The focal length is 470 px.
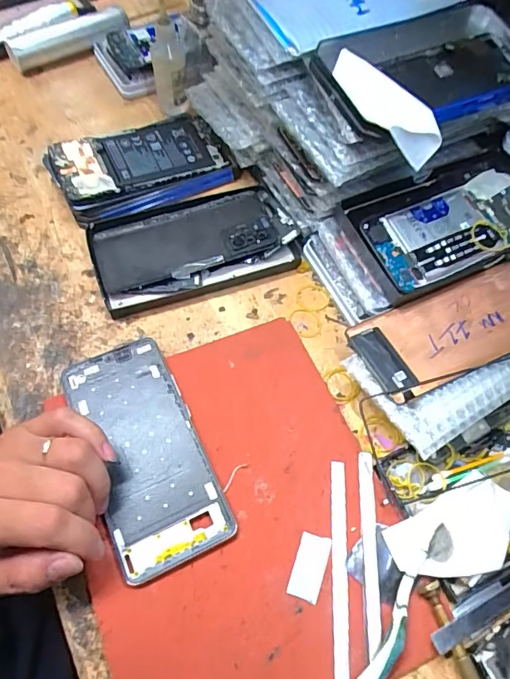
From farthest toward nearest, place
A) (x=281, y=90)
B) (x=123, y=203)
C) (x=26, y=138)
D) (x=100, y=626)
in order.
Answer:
(x=26, y=138) > (x=123, y=203) > (x=281, y=90) > (x=100, y=626)

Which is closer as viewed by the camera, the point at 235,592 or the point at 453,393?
the point at 235,592

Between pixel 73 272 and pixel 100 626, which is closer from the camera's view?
pixel 100 626

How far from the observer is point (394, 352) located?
1.150ft

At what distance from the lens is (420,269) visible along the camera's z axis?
37.6cm

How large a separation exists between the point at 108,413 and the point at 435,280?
0.891 ft

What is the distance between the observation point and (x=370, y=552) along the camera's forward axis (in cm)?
31.2

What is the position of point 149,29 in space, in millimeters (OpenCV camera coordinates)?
(-117, -344, 522)

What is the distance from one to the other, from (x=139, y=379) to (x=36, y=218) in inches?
7.80

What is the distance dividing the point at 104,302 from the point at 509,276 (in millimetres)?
335

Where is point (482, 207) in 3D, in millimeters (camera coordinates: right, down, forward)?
(194, -113, 403)

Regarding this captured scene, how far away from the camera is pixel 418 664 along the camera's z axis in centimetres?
28.7

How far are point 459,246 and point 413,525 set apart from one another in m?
0.221

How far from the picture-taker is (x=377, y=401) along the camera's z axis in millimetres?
332

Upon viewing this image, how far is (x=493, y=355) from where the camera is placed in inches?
13.51

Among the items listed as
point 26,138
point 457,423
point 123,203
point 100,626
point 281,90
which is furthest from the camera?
point 26,138

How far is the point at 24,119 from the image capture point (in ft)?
1.604

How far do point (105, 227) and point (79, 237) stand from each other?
26mm

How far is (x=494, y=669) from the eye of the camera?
0.288 meters

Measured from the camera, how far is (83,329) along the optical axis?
1.266ft

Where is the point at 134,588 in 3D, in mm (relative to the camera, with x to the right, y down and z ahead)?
(-75, 156, 295)

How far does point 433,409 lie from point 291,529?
0.127 m

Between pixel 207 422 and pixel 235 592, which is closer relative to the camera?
pixel 235 592
